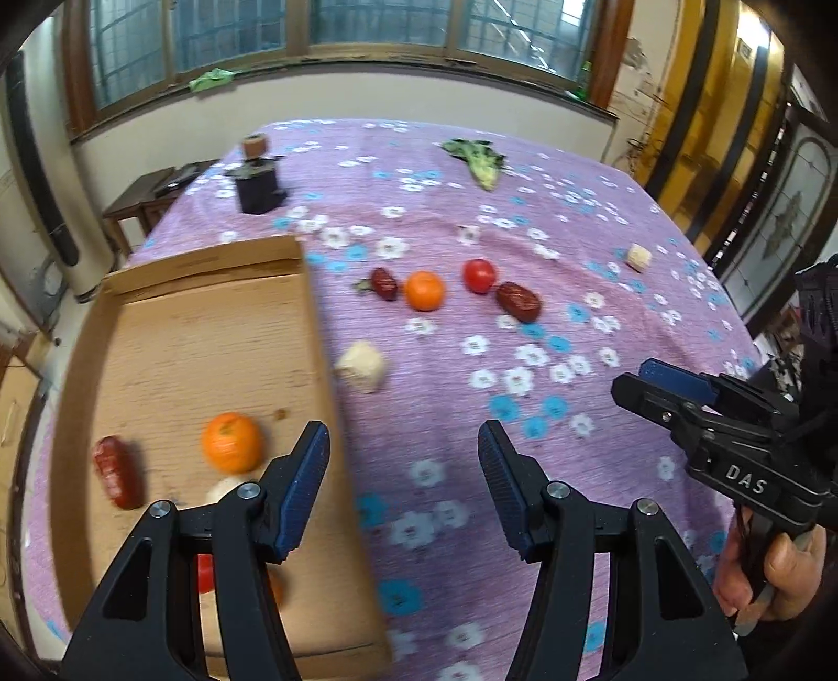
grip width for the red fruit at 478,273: 2.9 cm
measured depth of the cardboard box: 21.7 cm
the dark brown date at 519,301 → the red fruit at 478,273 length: 4.2 cm
